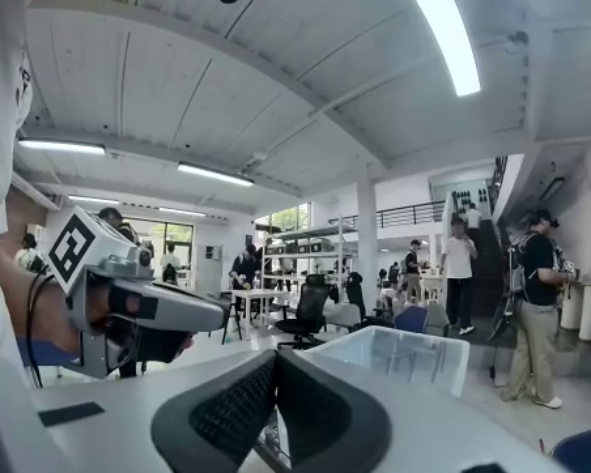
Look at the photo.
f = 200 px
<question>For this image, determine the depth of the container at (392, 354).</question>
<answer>Roughly 29.1 in.</answer>
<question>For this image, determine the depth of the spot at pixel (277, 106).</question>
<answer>Roughly 75.8 in.</answer>
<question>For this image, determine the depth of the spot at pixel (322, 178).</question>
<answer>Roughly 145.4 in.</answer>
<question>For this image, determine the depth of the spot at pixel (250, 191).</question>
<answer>Roughly 169.7 in.</answer>
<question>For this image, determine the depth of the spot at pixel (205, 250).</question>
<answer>Roughly 220.5 in.</answer>
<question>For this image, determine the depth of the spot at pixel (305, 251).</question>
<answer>Roughly 136.1 in.</answer>
